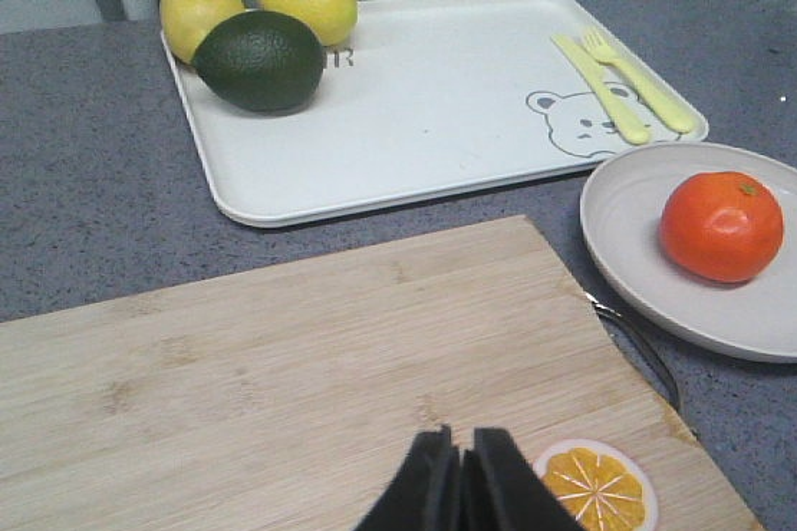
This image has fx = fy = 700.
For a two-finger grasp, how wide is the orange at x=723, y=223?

around 0.071 m

